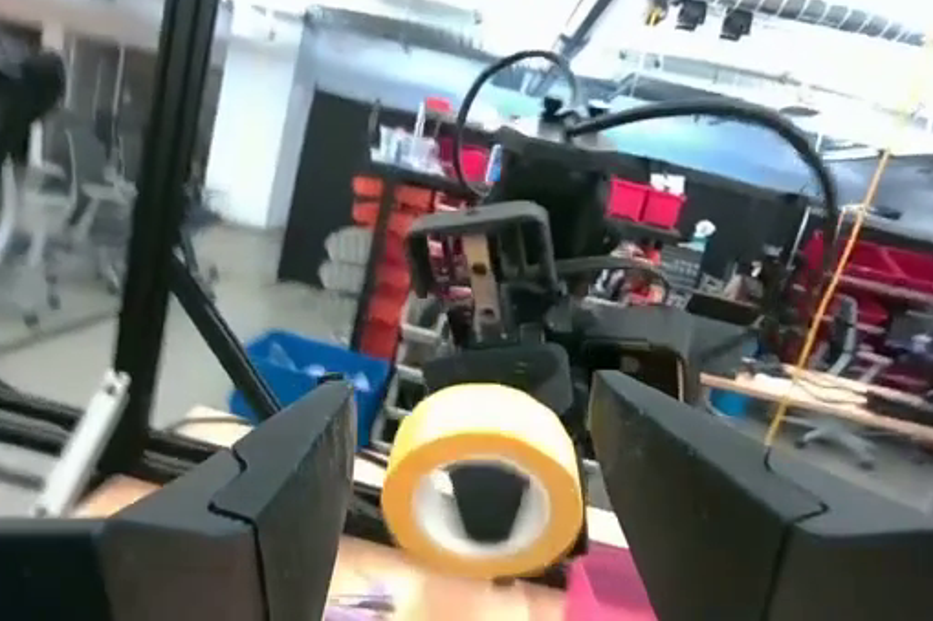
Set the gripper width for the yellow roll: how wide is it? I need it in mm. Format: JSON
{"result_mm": 59}
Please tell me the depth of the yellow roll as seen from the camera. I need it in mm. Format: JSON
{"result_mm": 197}
